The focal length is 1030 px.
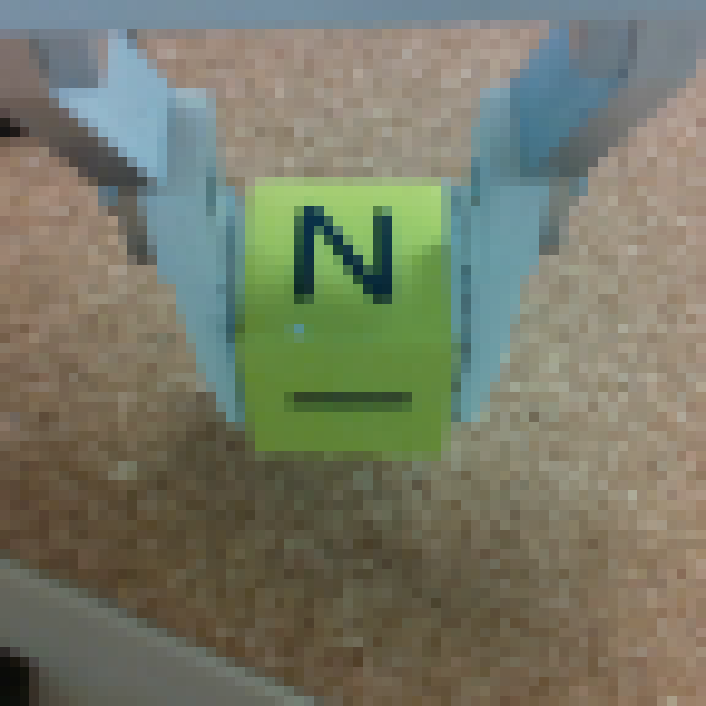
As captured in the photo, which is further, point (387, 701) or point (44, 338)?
point (44, 338)

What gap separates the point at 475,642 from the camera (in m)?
0.20

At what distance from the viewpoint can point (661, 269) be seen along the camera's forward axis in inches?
11.13

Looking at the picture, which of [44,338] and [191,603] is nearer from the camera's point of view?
[191,603]

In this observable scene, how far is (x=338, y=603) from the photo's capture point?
0.648ft

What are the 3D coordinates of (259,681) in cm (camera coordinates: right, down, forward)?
(-1.7, 6.0, 18.8)

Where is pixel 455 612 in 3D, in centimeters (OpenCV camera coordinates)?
(2.0, 5.1, 20.3)

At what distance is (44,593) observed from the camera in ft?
0.62

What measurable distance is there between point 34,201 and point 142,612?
0.10 meters

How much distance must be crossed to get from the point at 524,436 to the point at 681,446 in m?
0.04

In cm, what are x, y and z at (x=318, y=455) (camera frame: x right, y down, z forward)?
(-0.7, 2.2, 21.5)

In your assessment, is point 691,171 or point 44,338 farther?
point 691,171

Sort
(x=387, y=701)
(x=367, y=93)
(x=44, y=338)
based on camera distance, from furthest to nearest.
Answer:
(x=367, y=93) > (x=44, y=338) > (x=387, y=701)

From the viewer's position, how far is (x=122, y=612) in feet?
0.62

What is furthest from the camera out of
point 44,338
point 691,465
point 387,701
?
point 691,465

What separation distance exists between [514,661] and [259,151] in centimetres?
14.2

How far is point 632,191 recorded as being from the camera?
0.30 meters

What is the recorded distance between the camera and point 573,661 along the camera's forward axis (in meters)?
0.20

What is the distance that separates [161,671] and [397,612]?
0.151 feet

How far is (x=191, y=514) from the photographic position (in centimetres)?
20.0

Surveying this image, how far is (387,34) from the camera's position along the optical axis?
31.3cm

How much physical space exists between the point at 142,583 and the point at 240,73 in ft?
0.50

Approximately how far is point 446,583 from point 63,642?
76mm
